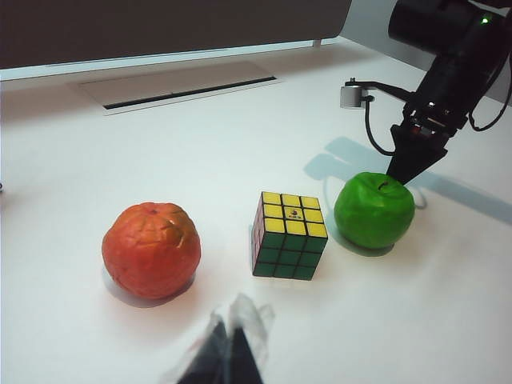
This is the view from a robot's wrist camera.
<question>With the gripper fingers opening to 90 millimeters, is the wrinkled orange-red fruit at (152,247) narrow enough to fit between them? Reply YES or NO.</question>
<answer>YES</answer>
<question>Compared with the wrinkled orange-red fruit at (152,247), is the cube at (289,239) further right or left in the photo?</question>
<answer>right</answer>
